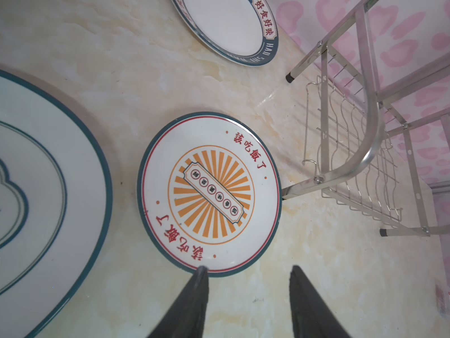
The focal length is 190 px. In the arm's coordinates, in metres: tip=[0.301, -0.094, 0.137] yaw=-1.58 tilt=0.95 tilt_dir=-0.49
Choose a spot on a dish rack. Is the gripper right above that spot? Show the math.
Dish rack: pixel (373, 111)
Spot straight below the gripper: (179, 259)
Error right in the picture ≈ 0.135 m
Error up in the picture ≈ 0.129 m
Picture right, in the arm's axes = (cos(yaw), sin(yaw)) = (cos(-1.58), sin(-1.58)) = (-0.009, -1.000)
Picture up, in the arm's axes = (-sin(yaw), cos(yaw)) = (1.000, -0.009)
Move = error right × picture right + error up × picture up = 0.135 × (-0.009, -1.000) + 0.129 × (1.000, -0.009) = (0.128, -0.136) m
New position = tip + move = (0.301, -0.094) + (0.128, -0.136) = (0.429, -0.230) m
Length of the move = √(0.128² + (-0.136)²) = 0.187 m
Lined up (within 0.02 m)? 0.187 ≥ 0.02, so no
